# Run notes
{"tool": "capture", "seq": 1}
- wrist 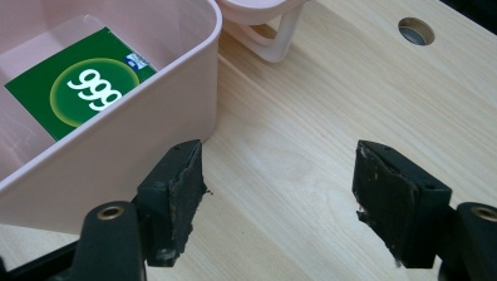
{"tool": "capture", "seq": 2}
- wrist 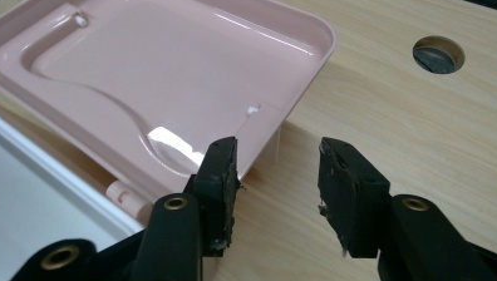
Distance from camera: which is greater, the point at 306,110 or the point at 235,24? the point at 306,110
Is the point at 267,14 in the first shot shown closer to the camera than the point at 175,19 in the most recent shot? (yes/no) yes
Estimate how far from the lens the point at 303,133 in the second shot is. 262 millimeters
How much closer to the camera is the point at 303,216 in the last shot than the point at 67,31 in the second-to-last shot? 53 millimeters
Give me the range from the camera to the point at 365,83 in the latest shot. 275 millimeters
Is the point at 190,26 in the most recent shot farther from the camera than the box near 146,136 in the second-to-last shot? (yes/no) yes
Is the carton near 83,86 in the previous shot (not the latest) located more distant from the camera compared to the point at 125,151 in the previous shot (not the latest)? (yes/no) yes
